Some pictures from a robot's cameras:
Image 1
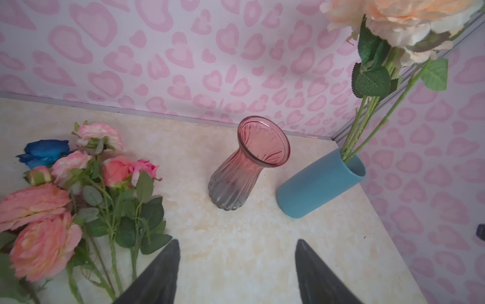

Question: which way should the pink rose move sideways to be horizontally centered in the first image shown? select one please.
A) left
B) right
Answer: B) right

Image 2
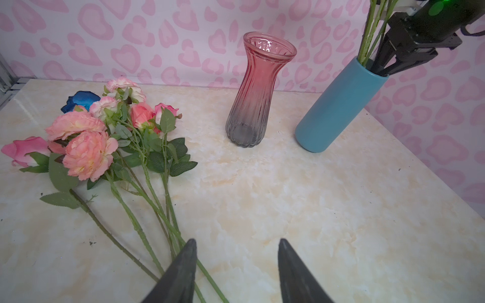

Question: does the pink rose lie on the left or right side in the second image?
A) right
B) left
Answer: B) left

